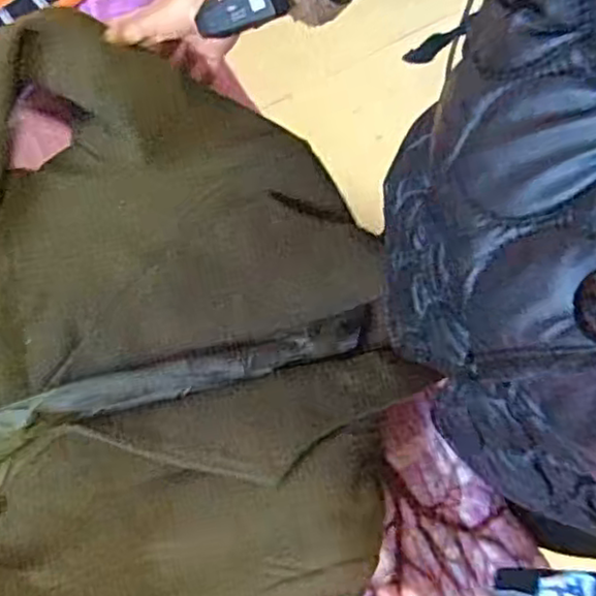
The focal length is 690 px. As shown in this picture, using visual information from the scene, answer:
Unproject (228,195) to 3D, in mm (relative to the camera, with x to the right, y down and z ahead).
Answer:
(-72, -102, 677)

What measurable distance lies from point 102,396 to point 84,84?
29.3cm

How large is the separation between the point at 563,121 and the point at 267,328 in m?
0.489

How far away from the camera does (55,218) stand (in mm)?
645

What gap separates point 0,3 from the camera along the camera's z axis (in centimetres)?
71.3

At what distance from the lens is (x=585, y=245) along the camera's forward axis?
19.7cm

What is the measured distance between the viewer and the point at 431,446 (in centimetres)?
71.4

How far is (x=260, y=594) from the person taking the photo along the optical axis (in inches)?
23.75

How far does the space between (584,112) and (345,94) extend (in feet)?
1.646

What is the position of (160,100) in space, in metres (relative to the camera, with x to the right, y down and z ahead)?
(-0.138, -0.195, 0.660)

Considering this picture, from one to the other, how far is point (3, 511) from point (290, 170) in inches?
16.72

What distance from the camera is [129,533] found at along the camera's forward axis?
599mm

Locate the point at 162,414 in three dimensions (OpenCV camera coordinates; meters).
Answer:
(-0.131, 0.109, 0.640)

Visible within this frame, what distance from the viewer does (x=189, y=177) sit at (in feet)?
2.210

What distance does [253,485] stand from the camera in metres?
0.610

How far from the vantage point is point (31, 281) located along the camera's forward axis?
63.7 cm
